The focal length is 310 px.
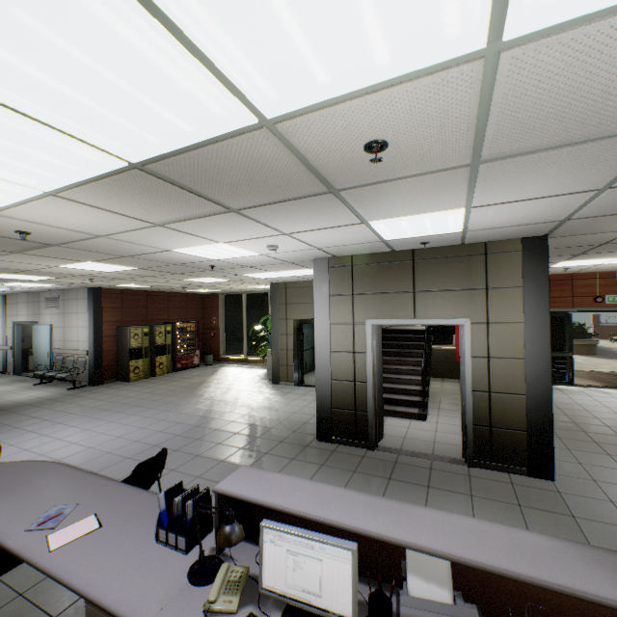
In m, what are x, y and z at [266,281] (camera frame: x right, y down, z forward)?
(-1.28, -0.84, 9.42)

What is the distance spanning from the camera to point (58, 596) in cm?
257

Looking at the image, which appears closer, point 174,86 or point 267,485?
point 174,86

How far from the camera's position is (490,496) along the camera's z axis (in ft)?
12.5

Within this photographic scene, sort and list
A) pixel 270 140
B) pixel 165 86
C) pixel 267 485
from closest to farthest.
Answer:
pixel 165 86
pixel 270 140
pixel 267 485

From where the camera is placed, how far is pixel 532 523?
3311 mm

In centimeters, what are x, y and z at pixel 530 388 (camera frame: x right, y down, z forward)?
(304, 109, 422)

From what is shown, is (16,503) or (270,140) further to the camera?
(16,503)

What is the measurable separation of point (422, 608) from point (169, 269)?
663cm

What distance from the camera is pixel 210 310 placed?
48.1 ft

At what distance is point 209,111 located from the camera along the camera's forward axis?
147 centimetres

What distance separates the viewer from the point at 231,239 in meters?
4.04

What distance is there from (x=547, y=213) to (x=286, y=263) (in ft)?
13.6

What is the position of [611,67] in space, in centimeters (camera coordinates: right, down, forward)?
(123, -98, 125)

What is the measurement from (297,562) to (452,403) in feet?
23.3

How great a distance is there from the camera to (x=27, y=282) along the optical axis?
28.3ft

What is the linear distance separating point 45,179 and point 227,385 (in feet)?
28.1

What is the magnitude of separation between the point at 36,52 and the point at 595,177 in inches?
133

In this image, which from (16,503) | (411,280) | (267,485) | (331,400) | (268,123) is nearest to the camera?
(268,123)

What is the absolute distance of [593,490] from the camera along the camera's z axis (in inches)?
153

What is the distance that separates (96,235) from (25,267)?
3.66 meters

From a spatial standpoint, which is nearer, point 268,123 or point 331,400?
point 268,123

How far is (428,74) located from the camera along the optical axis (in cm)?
128
